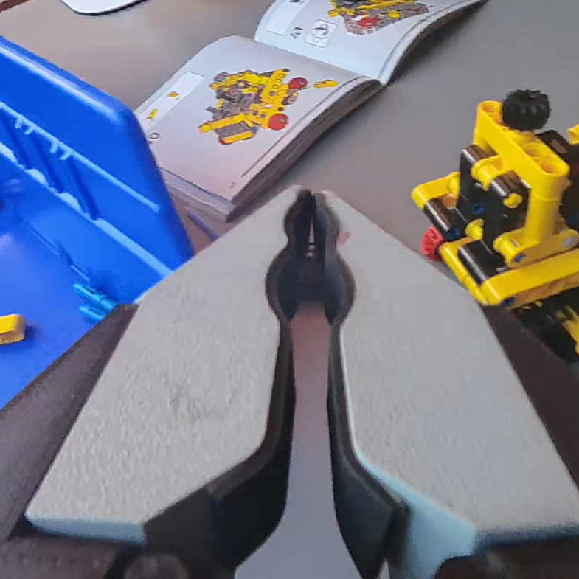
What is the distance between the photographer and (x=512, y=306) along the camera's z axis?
6.73 inches

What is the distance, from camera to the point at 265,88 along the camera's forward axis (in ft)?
0.994

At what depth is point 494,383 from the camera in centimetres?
8.1

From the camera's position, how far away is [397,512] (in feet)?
0.229

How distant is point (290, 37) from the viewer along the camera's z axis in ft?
1.138

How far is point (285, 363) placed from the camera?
8.8 centimetres

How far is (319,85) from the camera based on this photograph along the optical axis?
0.970 feet

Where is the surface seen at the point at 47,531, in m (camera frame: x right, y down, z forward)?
(-0.026, 0.026, 0.067)

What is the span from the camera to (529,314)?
0.590 ft

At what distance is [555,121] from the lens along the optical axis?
271 mm
